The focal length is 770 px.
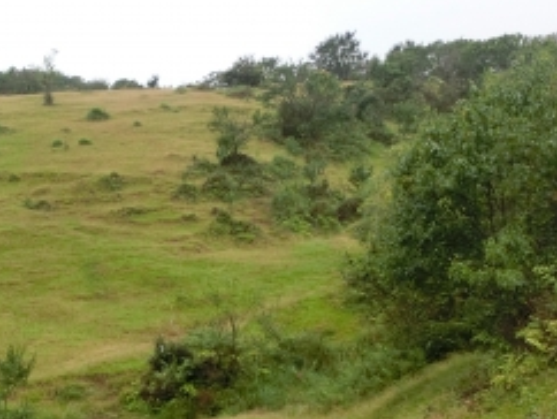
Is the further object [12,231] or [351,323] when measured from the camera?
[12,231]

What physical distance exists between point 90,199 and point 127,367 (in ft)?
80.2

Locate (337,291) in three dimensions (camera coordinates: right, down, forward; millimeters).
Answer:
(2625, 3938, 37746)

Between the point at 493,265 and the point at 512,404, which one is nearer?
the point at 512,404

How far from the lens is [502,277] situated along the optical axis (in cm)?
1542

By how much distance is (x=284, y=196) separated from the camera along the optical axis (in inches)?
2116

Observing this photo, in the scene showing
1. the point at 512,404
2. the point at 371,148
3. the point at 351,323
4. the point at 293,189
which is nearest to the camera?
the point at 512,404

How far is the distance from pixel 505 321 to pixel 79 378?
715 inches

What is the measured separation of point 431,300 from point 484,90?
16.1 ft

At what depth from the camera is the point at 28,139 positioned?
6526 cm

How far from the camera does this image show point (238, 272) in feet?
138

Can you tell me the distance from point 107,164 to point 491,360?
46.5 m

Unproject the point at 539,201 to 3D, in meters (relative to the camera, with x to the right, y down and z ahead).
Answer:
(5.18, -0.07, 17.43)

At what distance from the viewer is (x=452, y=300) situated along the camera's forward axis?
19360 millimetres

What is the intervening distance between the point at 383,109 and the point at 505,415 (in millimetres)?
65255

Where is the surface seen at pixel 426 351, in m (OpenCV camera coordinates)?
(3.67, 3.66, 20.62)

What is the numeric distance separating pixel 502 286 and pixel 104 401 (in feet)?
56.3

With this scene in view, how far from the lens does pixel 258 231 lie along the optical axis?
4985 centimetres

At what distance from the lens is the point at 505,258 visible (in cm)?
1598

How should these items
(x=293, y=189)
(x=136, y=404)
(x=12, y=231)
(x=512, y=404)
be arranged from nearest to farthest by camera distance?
(x=512, y=404) < (x=136, y=404) < (x=12, y=231) < (x=293, y=189)

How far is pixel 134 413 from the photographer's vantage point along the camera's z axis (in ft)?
88.6

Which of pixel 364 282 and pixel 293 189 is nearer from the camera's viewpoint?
pixel 364 282

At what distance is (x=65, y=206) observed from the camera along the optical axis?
51.5m
